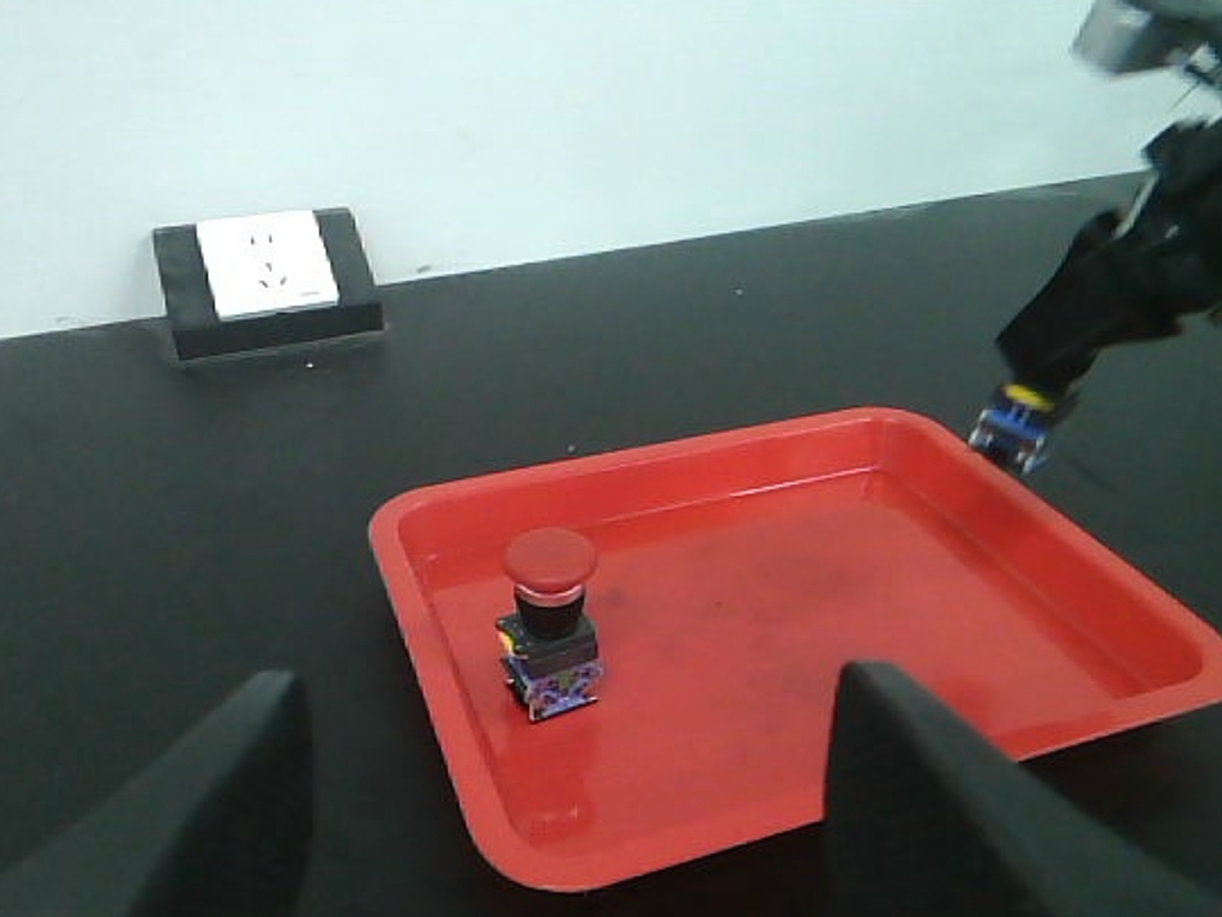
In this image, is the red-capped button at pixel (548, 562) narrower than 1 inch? No
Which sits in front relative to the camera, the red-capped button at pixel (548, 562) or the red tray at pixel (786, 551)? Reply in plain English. Of the red tray at pixel (786, 551) and the red-capped button at pixel (548, 562), the one nearer the lens is the red-capped button.
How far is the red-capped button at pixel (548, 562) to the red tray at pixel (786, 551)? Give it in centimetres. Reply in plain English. The real-world distance between the red-capped button at pixel (548, 562) and the red tray at pixel (786, 551) is approximately 18.6 centimetres.
